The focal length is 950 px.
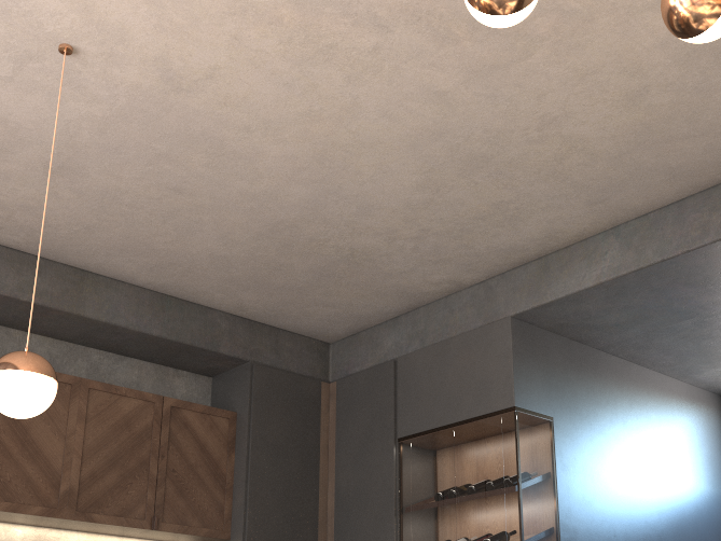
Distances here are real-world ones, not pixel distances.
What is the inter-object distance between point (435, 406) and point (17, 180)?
279 centimetres

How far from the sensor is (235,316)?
6.51 meters

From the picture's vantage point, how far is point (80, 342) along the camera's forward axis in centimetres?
616

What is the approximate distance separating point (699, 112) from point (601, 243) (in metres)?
1.17

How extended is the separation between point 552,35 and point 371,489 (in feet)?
11.1

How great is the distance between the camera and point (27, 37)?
388 centimetres

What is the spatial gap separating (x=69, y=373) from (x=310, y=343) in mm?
1712

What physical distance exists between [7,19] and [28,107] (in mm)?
589

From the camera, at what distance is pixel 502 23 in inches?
94.7

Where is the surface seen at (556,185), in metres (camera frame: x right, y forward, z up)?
(1.00, 4.90, 0.42)

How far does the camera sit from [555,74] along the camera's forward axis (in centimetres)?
407

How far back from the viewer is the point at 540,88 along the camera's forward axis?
13.6 ft

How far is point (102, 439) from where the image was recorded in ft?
18.8

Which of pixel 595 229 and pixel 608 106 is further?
pixel 595 229

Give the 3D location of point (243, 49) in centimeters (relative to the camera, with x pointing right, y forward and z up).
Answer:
(-47, 393, 88)

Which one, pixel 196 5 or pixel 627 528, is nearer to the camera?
pixel 196 5

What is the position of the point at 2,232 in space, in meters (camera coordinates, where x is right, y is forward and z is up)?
(-2.02, 5.41, 0.21)

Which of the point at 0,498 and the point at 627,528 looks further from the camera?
the point at 627,528

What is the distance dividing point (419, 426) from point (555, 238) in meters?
1.50

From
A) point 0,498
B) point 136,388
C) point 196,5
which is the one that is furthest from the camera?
point 136,388

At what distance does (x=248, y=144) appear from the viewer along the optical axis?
4573 mm

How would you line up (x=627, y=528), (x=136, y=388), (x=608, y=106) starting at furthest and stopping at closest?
(x=136, y=388)
(x=627, y=528)
(x=608, y=106)

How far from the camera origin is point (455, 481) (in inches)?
241
